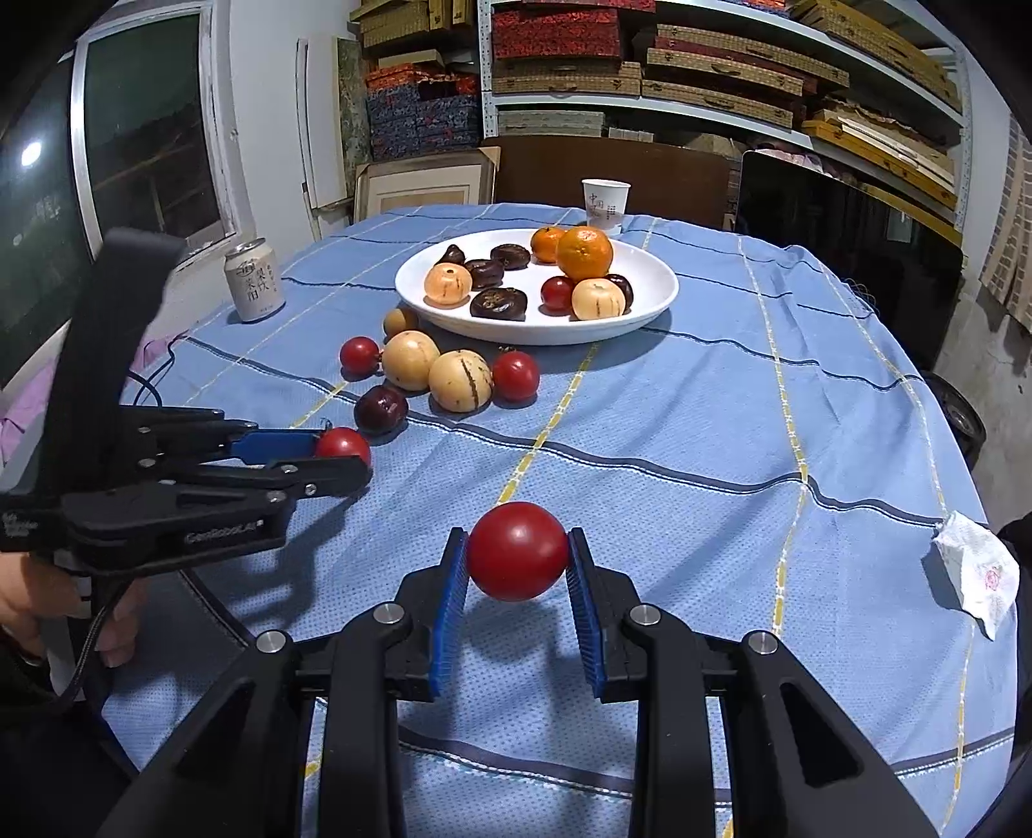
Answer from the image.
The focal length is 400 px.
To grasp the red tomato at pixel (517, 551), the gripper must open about 28 millimeters.
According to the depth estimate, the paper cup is 490 millimeters from the camera.
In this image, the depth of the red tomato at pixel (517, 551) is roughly 106 millimeters.
